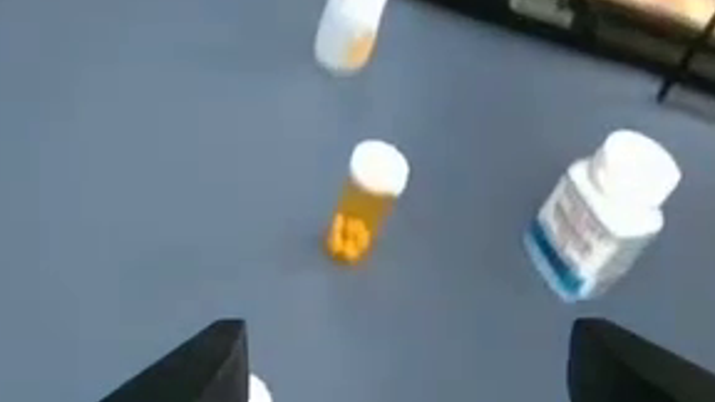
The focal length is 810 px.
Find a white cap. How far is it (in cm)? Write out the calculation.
Location: (636, 172)
Opposite edges: (603, 146), (666, 195)
Apparent size = √((666 - 603)² + (195 - 146)²) = 80 px
Physical size ≈ 3.8 cm
Depth = focal length · physical size / apparent size = 810 · 3.8 / 80 = 38.5 cm
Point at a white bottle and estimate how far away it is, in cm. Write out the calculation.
Location: (597, 222)
Opposite edges: (541, 275), (664, 152)
Apparent size = √((664 - 541)² + (275 - 152)²) = 174 px
Physical size ≈ 8.9 cm
Depth = focal length · physical size / apparent size = 810 · 8.9 / 174 = 41.4 cm
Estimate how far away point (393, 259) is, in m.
0.415
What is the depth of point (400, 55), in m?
0.537
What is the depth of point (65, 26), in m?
0.464
